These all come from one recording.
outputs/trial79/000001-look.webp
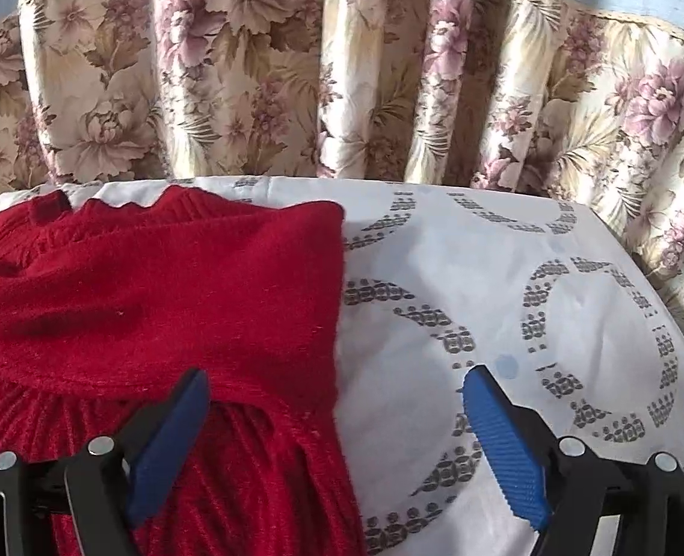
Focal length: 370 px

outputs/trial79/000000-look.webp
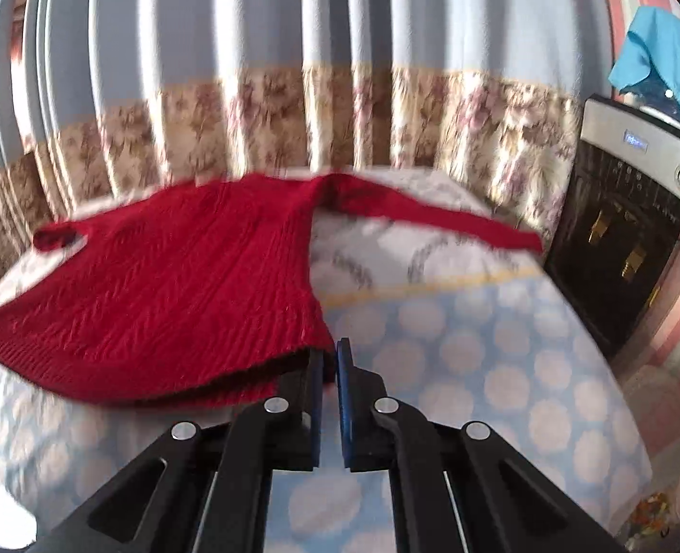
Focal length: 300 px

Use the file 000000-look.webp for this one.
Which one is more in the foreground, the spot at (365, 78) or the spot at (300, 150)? the spot at (365, 78)
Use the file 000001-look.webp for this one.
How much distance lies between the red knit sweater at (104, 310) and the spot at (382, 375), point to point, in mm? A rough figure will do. 159 mm
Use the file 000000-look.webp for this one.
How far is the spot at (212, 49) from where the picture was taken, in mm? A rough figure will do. 564 mm
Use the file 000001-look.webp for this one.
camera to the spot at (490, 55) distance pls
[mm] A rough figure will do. 394 mm
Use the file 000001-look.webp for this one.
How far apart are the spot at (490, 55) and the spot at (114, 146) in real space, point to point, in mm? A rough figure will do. 555 mm
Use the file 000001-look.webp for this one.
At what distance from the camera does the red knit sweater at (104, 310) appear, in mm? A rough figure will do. 176 mm
